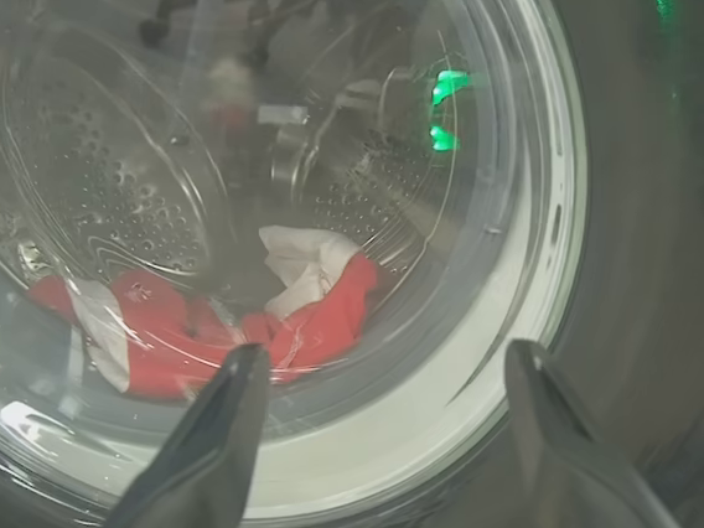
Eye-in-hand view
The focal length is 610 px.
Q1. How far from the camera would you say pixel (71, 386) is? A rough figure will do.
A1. 0.35 m

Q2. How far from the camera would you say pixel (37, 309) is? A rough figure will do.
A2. 0.37 m

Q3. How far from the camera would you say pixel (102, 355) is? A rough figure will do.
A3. 0.37 m

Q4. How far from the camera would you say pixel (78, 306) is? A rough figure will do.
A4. 0.38 m

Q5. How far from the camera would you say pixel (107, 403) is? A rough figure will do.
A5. 0.35 m

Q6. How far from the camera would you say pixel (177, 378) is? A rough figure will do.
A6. 0.37 m

